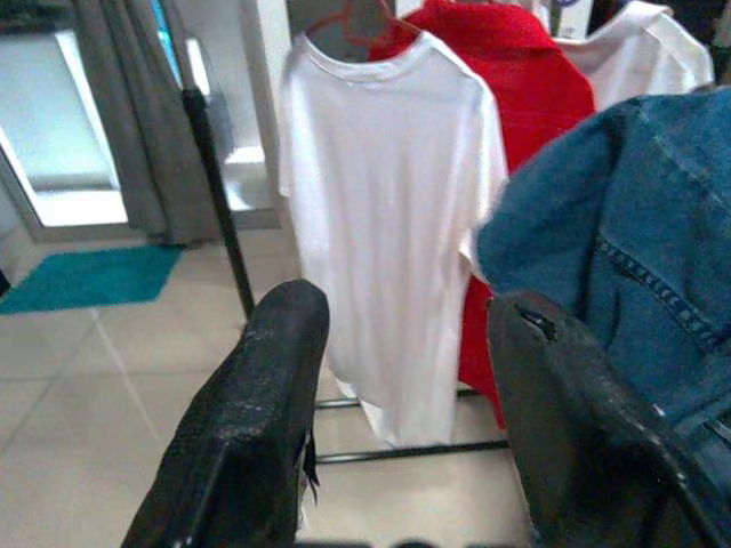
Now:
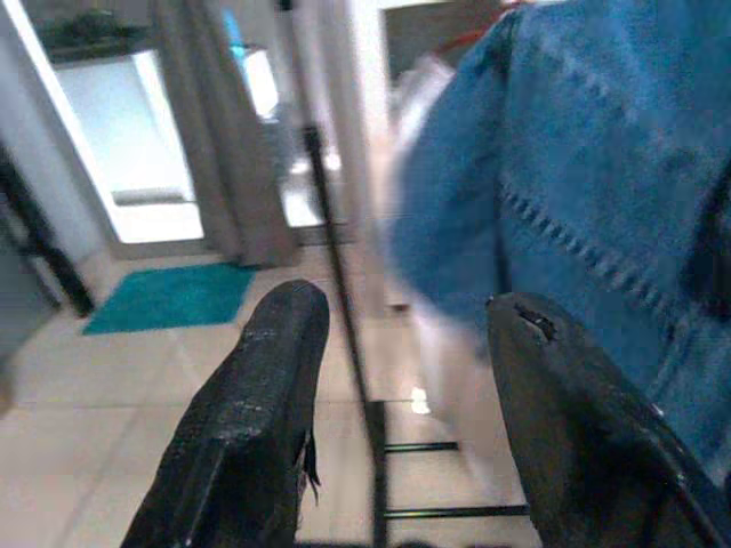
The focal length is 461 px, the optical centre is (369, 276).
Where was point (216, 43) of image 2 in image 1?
[136, 26]
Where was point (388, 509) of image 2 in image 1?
hidden
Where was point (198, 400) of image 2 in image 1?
on the gripper
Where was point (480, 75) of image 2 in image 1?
moved
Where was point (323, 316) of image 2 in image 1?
on the gripper
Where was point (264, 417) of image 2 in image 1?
on the gripper
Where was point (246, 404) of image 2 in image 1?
on the gripper
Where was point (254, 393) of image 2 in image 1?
on the gripper
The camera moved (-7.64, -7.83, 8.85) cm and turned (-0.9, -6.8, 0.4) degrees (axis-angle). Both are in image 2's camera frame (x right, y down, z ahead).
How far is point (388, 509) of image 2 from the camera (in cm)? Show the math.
In image 1: hidden, so can't triangulate
Depth ~ 86.9 cm
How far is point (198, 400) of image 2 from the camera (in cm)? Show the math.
In image 1: it moves with the camera, so can't triangulate
Depth ~ 6.5 cm
